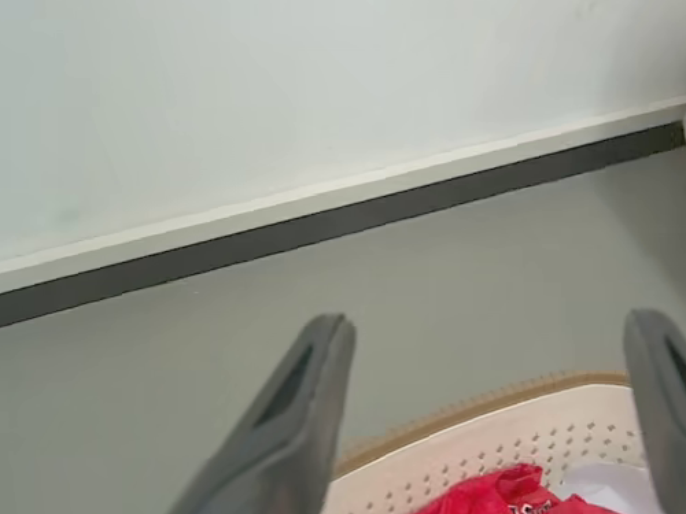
Q: Which sits closer to the camera, point (100, 506) or the basket @ (474, 410), in this frame? Reply in plain English.
A: The basket @ (474, 410), it seems.
Q: What's the distance to point (18, 137) from the camera position in metres? Reply in plain English.
A: The camera is 0.569 m from point (18, 137).
Q: What's the z-distance of point (598, 468) from the camera in metres? Reply in plain English.
A: That's 0.437 m.
